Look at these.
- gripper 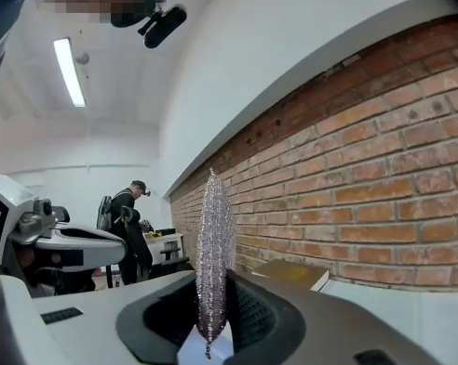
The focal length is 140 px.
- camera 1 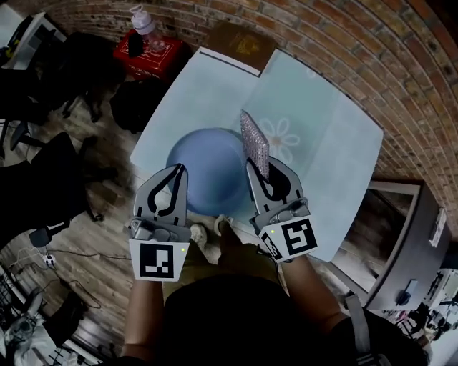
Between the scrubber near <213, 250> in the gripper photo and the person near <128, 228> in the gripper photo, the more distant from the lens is the person.
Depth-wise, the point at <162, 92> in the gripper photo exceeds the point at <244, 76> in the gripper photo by 160.3 cm.
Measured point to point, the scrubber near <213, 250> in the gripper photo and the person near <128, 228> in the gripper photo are 129.8 cm apart.
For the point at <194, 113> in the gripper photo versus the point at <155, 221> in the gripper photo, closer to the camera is the point at <194, 113> in the gripper photo.
